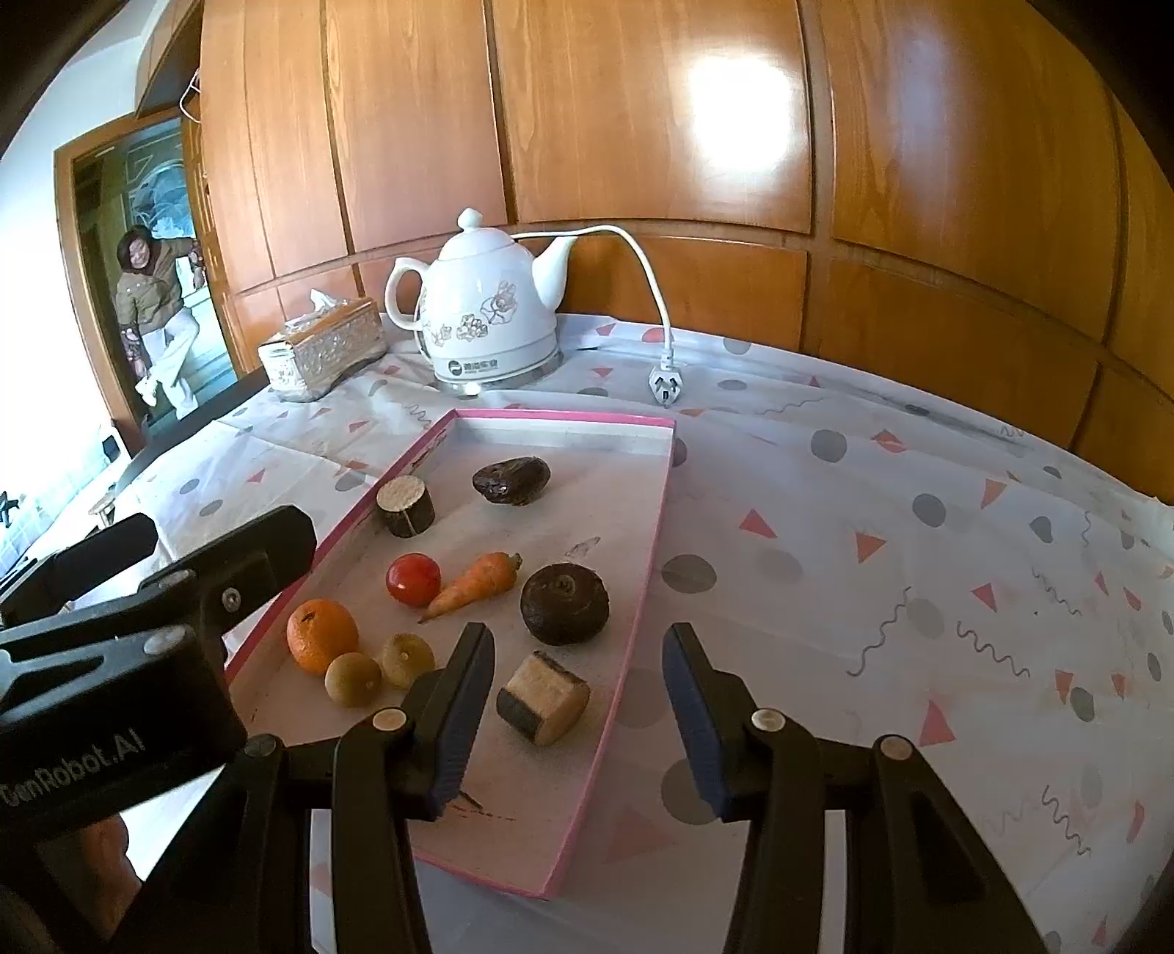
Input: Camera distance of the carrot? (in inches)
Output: ~8.9 inches
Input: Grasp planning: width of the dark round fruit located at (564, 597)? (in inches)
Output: ~1.6 inches
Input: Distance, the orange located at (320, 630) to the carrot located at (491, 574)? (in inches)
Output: ~3.6 inches
